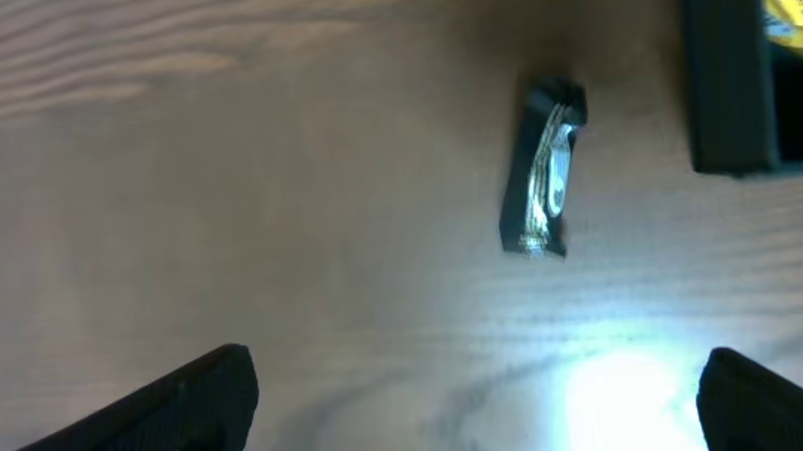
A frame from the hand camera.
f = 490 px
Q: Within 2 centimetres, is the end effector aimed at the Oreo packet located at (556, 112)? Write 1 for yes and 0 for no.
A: 0
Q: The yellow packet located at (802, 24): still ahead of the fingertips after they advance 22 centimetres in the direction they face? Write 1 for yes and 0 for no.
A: 0
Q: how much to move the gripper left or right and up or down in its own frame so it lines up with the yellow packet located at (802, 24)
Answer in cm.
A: Move the gripper 11 centimetres right and 5 centimetres up.
